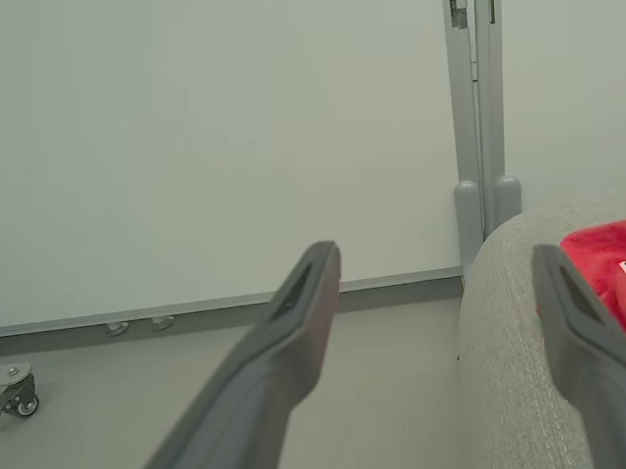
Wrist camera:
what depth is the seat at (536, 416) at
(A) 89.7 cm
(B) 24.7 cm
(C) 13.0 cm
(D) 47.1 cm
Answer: B
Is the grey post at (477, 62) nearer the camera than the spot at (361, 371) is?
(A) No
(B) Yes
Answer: B
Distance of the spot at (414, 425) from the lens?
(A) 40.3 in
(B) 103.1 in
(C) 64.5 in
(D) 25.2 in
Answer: D
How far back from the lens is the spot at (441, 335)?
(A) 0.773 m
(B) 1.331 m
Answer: A
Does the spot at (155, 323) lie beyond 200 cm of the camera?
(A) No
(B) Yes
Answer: A
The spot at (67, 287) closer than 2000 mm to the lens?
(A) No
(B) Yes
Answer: B
